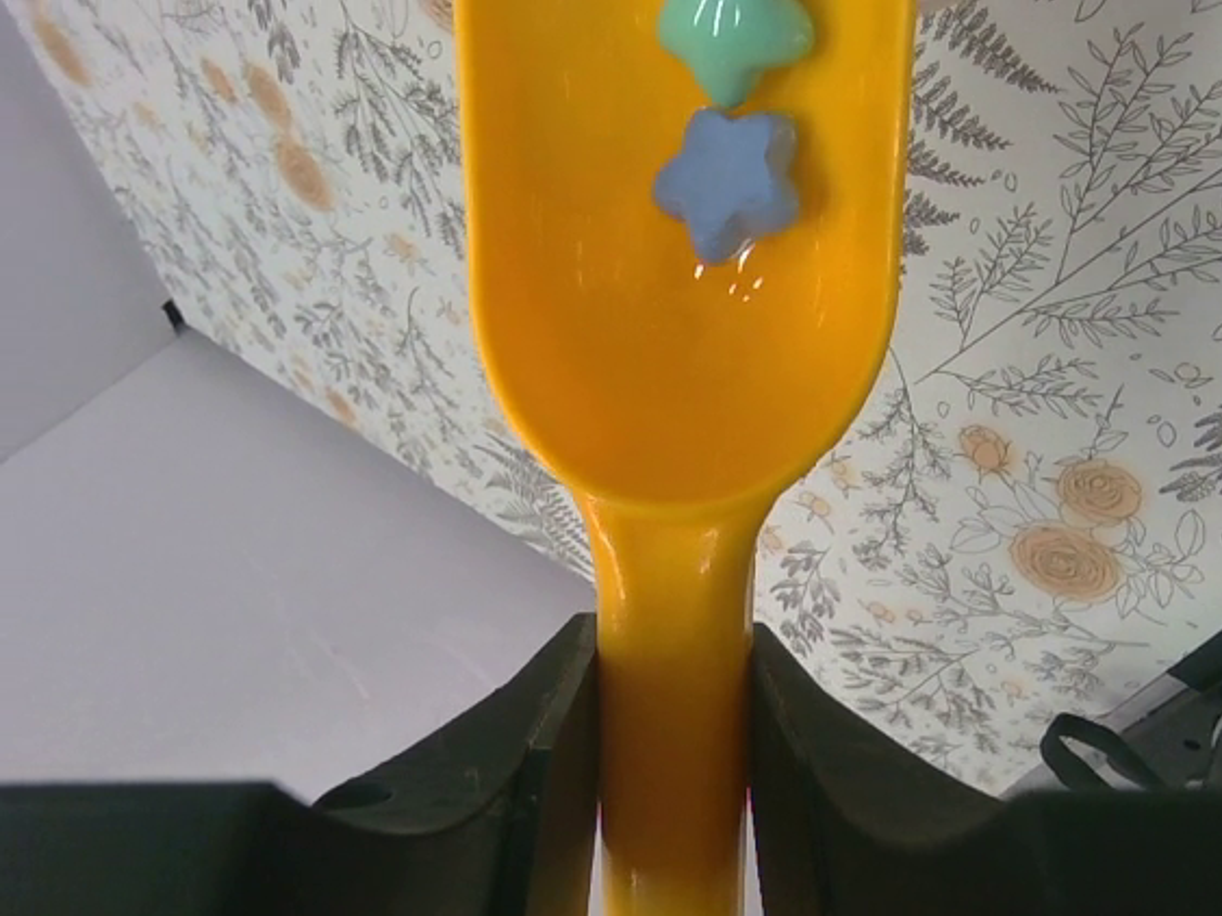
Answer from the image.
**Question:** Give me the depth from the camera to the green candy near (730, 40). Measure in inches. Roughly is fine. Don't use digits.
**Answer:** four inches

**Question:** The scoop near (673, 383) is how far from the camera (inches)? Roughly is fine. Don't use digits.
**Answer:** five inches

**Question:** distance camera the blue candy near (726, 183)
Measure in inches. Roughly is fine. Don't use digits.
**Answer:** four inches

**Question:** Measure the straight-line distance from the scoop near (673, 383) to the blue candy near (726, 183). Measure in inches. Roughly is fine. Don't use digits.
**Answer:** one inch

